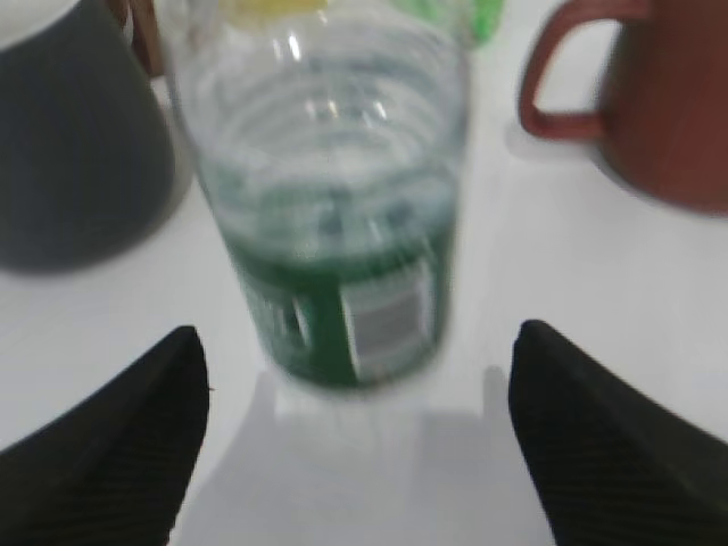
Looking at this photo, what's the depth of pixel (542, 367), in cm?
10.3
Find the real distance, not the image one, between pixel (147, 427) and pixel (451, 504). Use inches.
2.7
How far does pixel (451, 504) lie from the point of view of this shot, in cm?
12.5
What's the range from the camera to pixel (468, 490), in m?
0.126
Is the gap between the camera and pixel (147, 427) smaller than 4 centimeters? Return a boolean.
false
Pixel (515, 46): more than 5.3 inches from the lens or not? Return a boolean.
true
